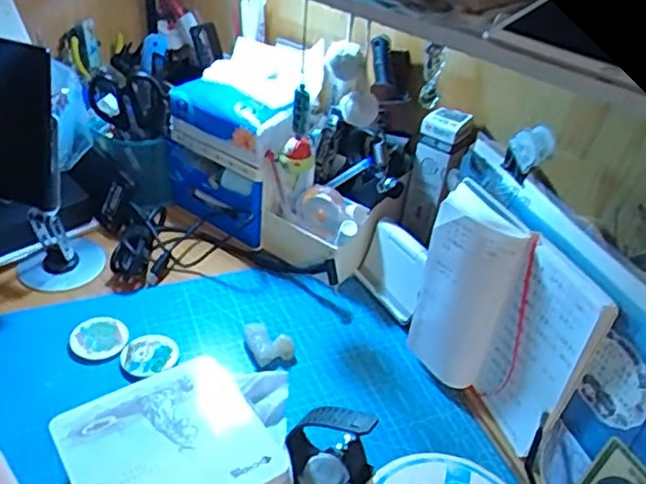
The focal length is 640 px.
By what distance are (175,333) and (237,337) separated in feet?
0.225

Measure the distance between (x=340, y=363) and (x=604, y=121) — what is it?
40.1 cm

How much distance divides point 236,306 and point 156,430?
0.236m

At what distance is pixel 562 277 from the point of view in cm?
52.4

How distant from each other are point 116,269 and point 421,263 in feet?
1.177

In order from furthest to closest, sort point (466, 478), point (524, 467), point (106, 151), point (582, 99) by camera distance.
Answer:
point (106, 151), point (582, 99), point (524, 467), point (466, 478)

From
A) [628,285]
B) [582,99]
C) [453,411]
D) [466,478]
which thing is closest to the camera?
[628,285]

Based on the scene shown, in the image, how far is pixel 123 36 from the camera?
3.304ft

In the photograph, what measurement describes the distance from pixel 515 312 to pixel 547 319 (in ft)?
0.154

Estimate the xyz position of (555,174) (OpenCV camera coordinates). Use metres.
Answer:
(0.275, -0.080, 0.762)

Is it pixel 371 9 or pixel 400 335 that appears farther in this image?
pixel 400 335

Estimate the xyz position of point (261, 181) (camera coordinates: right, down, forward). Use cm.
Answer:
(-7.5, -7.4, 79.1)

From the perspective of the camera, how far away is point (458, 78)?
75.8 cm

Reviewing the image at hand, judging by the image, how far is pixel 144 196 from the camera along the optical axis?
0.878 m

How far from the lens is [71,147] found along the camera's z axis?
2.638 ft

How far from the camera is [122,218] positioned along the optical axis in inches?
32.71

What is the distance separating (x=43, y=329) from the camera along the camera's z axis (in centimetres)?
68.3

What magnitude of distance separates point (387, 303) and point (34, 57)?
45.9 cm

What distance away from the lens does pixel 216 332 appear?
716 millimetres

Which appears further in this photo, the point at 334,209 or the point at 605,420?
the point at 334,209

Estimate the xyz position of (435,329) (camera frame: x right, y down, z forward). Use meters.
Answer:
(0.116, 0.090, 0.661)

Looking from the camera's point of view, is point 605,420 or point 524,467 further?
point 524,467

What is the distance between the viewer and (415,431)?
634 mm
